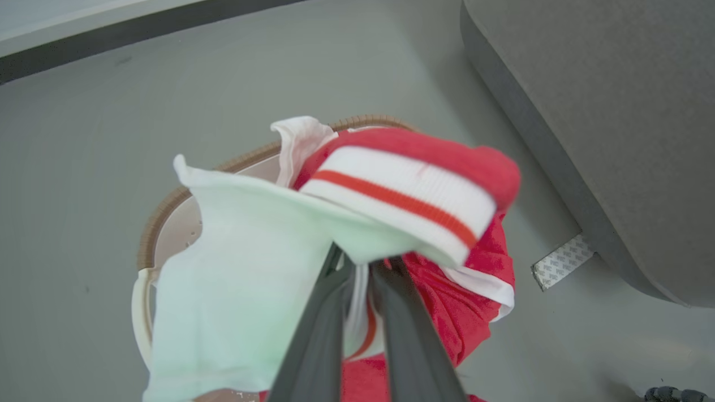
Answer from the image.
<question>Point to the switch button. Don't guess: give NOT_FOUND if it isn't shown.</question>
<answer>NOT_FOUND</answer>
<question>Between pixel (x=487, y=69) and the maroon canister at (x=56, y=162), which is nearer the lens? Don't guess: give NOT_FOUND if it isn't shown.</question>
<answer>NOT_FOUND</answer>
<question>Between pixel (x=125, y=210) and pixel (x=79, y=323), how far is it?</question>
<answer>Roughly 6.0 inches</answer>
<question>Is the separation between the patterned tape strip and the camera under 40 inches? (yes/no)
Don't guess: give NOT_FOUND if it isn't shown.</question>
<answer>Yes</answer>
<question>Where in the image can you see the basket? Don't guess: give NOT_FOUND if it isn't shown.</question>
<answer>(x=158, y=214)</answer>
